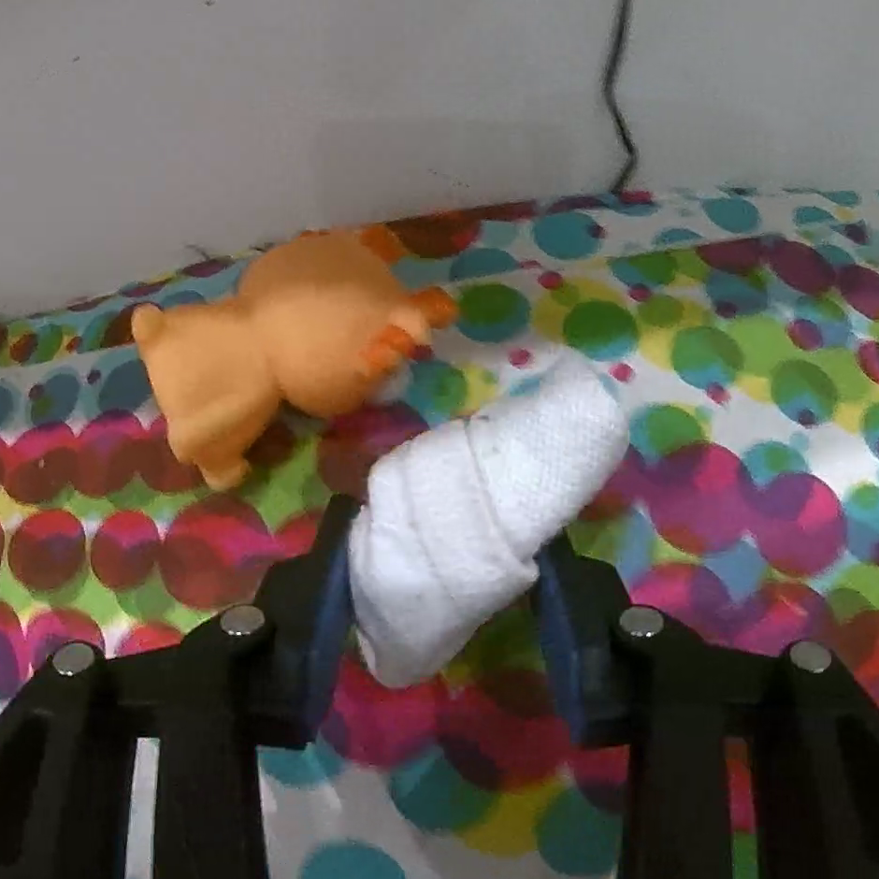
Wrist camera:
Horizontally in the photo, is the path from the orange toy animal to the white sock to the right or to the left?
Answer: Right
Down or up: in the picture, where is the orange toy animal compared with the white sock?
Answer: Up
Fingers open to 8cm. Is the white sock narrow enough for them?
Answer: Yep
